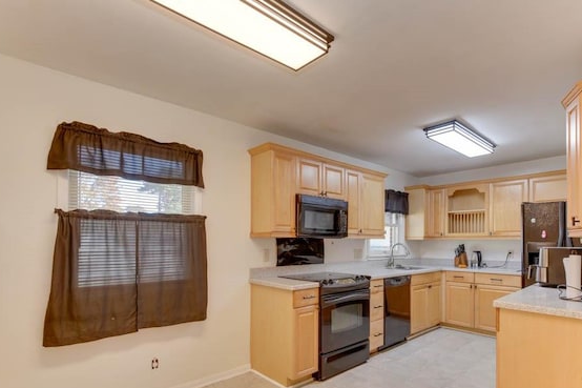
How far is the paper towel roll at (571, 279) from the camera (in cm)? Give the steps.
Edges: (572, 254), (572, 299)
Physical size ≈ 30.0 cm
Size in pixels = 299 - 254 = 45 px
Focal length ≈ 310 px
Depth = focal length · physical size / size in pixels = 310 · 30.0 / 45 = 206.7 cm
